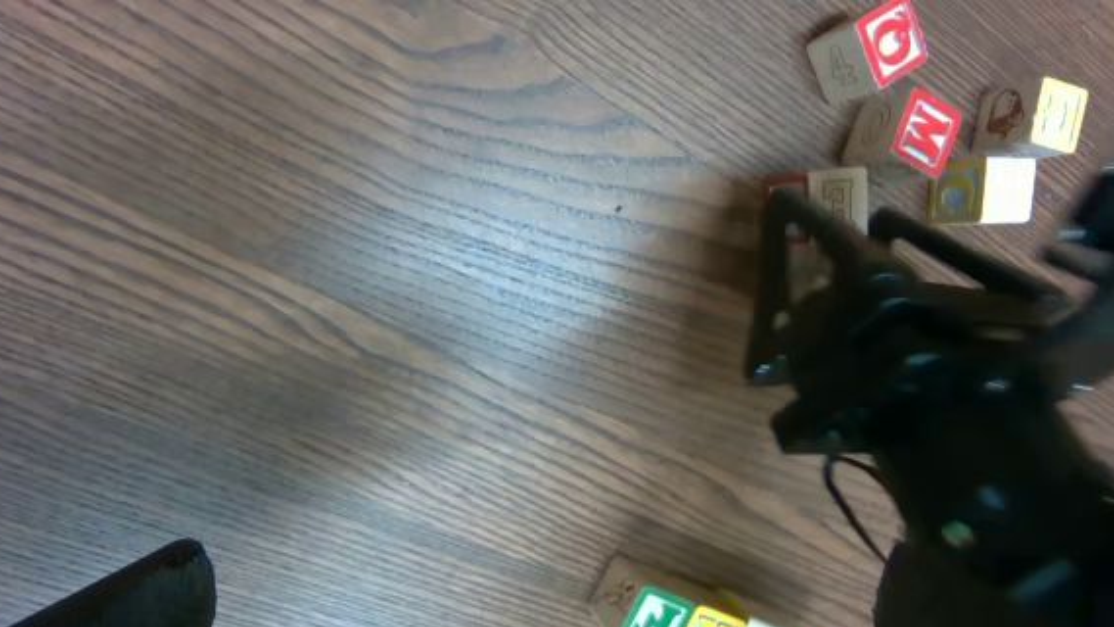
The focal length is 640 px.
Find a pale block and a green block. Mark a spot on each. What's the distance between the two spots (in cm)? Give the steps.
Pale block: pixel (1032, 110), depth ≈ 29.6 cm
Green block: pixel (658, 618), depth ≈ 27.1 cm
Difference in the image plane ≈ 29.1 cm
Depth difference = 29.6 − 27.1 = 2.5 cm
Straight-line distance = √(difference in the image plane² + depth difference²) = √(29.1² + 2.5²) = 29.2 cm
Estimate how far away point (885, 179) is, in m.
0.301
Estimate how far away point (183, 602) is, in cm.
8.6
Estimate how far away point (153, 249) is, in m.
0.223
